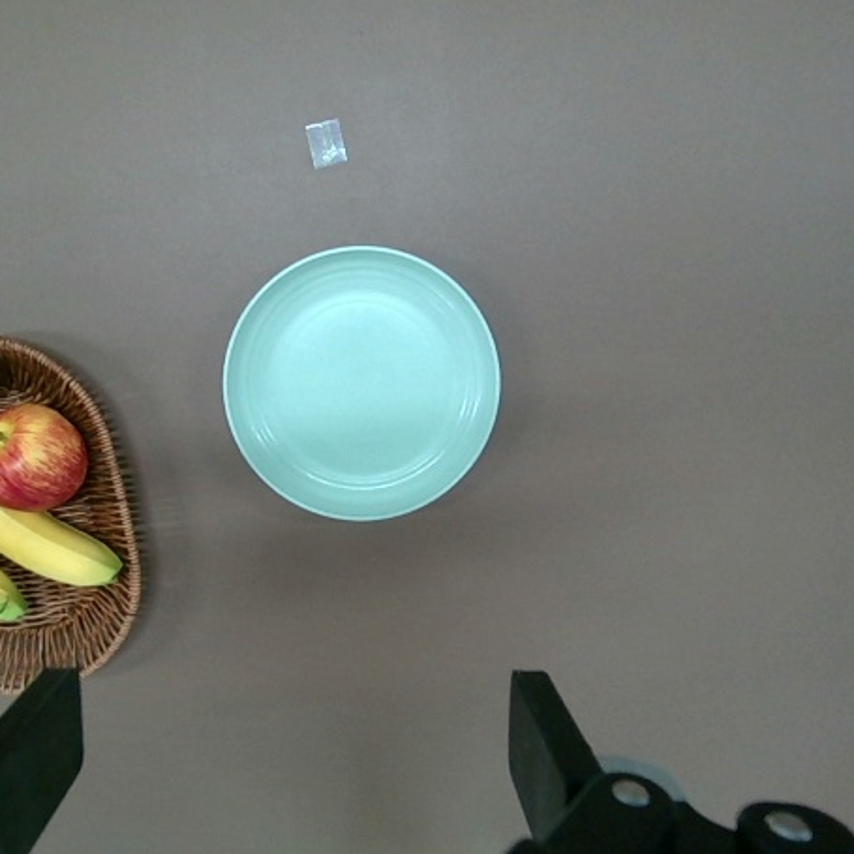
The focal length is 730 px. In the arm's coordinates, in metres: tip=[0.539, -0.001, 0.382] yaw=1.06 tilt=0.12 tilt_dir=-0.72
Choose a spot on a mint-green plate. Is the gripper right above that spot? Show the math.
Mint-green plate: at (361, 383)
Where the gripper would land: (342, 389)
Gap right in the picture ≈ 0.014 m
Gap up in the picture ≈ 0.003 m
Picture right, in the arm's axes = (cos(yaw), sin(yaw)) = (cos(1.06), sin(1.06)) = (0.489, 0.872)
Picture up, in the arm's axes = (-sin(yaw), cos(yaw)) = (-0.872, 0.489)
Move = gap right × picture right + gap up × picture up = 0.014 × (0.489, 0.872) + 0.003 × (-0.872, 0.489) = (0.004, 0.014) m
Target = tip + move = (0.539, -0.001) + (0.004, 0.014) = (0.543, 0.013) m
Distance to move = √(0.004² + 0.014²) = 0.015 m
Lined up (within 0.02 m)? 0.015 < 0.02, so yes
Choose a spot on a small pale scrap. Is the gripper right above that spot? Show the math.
Small pale scrap: at (327, 145)
Where the gripper would land: (342, 389)
Gap right in the picture ≈ -0.006 m
Gap up in the picture ≈ 0.173 m
Picture right, in the arm's axes = (cos(yaw), sin(yaw)) = (cos(1.06), sin(1.06)) = (0.489, 0.872)
Picture up, in the arm's axes = (-sin(yaw), cos(yaw)) = (-0.872, 0.489)
Move = gap right × picture right + gap up × picture up = -0.006 × (0.489, 0.872) + 0.173 × (-0.872, 0.489) = (-0.154, 0.079) m
Target = tip + move = (0.539, -0.001) + (-0.154, 0.079) = (0.385, 0.078) m
Distance to move = √((-0.154)² + 0.079²) = 0.173 m
Lined up (within 0.02 m)? 0.173 ≥ 0.02, so no
